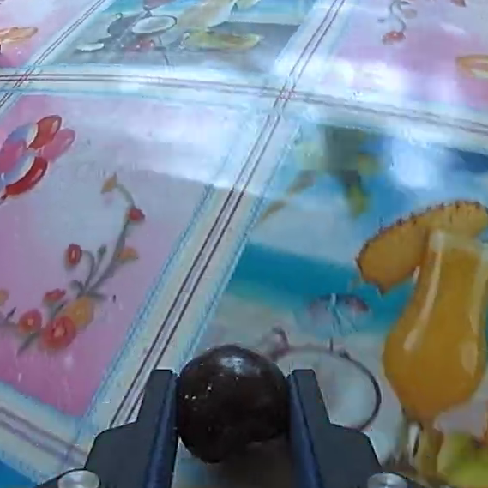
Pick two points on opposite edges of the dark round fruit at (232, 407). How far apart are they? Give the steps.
Physical span ≈ 2.3 cm
Edge pixels: (210, 350), (247, 446)
Span in the image = sqrt((247 - 210)^2 + (446 - 350)^2) = 103 px
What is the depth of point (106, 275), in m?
0.17
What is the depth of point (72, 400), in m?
0.15
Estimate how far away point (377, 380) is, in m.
0.13
